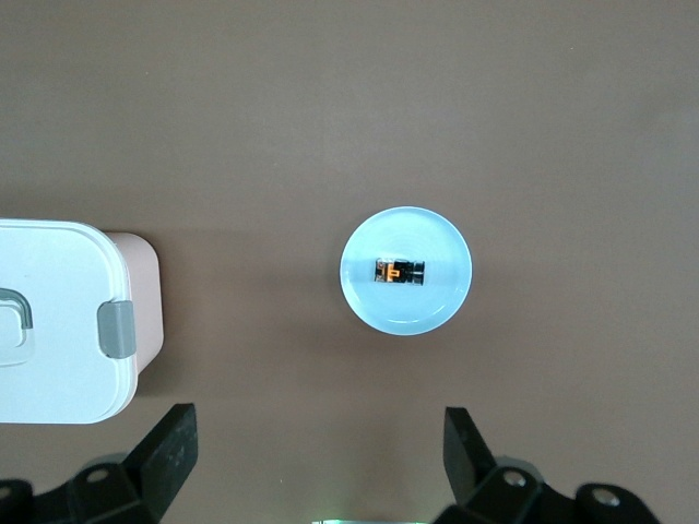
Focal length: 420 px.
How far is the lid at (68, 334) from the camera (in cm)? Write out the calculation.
True size ~ 23.7 cm
Opposite edges: (68, 223), (68, 423)
Size in pixels = 423 - 223 = 200 px
Depth = focal length * true size / size in pixels = 420 * 23.7 / 200 = 49.8 cm
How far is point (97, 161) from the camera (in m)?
0.601
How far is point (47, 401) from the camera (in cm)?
49.0
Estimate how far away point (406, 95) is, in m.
0.574
